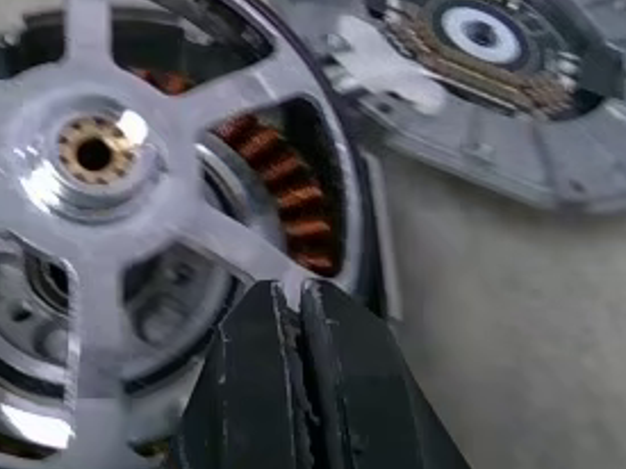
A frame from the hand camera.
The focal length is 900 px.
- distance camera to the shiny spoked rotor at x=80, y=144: 10.4 cm
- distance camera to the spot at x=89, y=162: 10.4 cm
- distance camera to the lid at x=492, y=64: 16.9 cm
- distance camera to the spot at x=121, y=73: 10.3 cm
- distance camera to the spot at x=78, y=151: 10.4 cm
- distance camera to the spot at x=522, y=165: 14.8 cm
